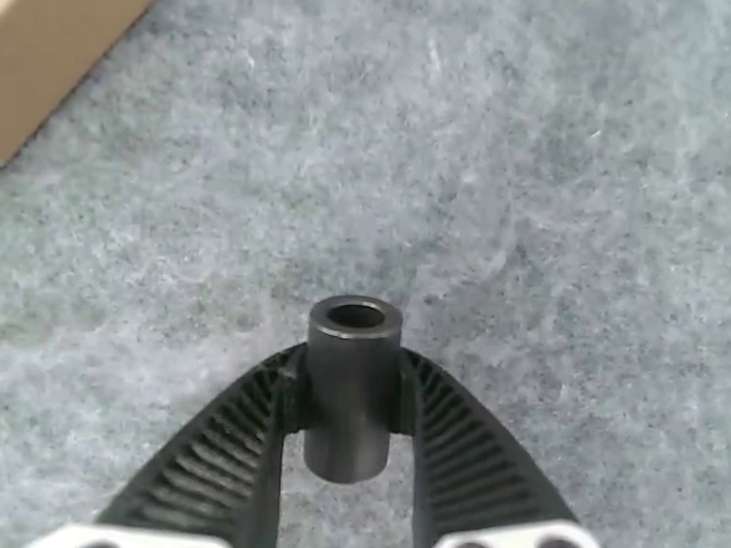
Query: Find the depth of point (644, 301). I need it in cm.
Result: 15.1 cm
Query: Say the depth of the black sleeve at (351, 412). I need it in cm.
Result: 11.5 cm
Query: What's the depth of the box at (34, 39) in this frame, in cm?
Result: 11.6 cm
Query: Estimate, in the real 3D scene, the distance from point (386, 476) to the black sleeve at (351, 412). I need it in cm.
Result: 4.1 cm
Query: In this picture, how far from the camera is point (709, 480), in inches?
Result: 6.0 in
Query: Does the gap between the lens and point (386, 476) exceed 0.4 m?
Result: no
